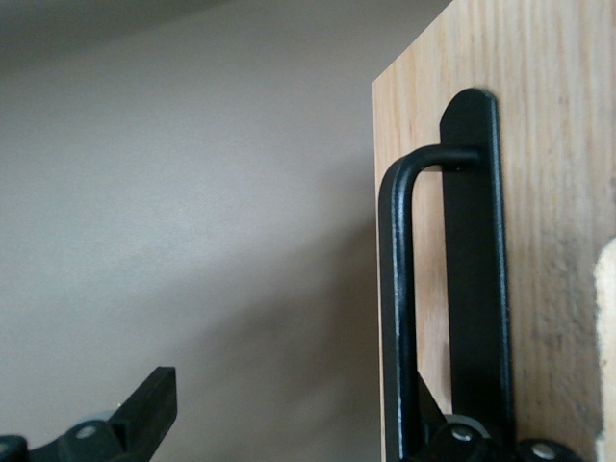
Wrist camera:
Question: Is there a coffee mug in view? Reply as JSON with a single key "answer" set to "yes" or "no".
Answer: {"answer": "no"}

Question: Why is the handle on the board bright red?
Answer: The handle isn't red; it is black.

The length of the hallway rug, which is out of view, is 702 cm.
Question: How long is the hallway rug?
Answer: The hallway rug is 702 cm long.

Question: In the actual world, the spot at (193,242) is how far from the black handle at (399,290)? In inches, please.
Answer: 10.8

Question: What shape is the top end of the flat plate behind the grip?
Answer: The top end of the plate is rounded.

